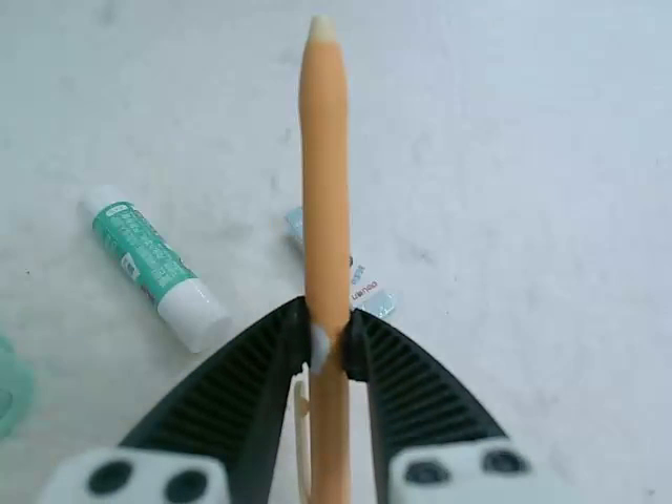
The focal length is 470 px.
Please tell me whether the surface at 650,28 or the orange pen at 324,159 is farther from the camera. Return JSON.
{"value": "surface at 650,28"}
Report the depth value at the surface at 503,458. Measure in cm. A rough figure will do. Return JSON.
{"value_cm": 8}
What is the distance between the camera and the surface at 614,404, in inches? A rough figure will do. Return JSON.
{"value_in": 7}
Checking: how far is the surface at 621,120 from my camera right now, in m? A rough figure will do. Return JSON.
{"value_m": 0.26}
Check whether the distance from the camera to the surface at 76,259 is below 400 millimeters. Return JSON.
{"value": true}
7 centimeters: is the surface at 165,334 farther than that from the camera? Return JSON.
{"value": true}
